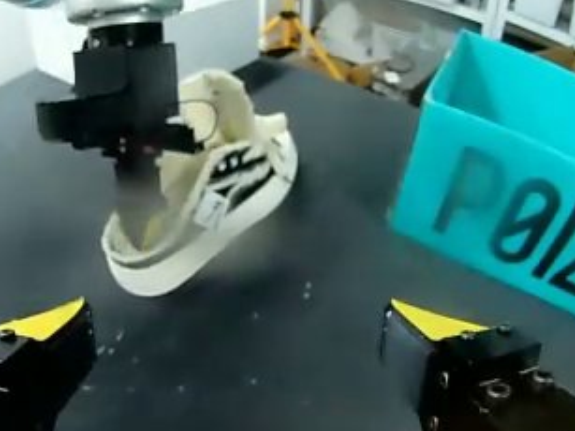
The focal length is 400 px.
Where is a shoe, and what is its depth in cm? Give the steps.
Pixel: (221, 190)
Edge pixels: (151, 295), (252, 105)
Apparent size = sqrt((252 - 151)^2 + (295 - 105)^2) = 215 px
Real size ≈ 20.1 cm
Distance = focal length * real size / apparent size = 400 * 20.1 / 215 = 37.4 cm
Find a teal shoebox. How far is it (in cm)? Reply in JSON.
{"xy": [549, 184], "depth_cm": 26.0}
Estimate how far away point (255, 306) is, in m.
0.33
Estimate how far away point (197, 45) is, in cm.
60.9
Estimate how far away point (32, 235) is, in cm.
39.2
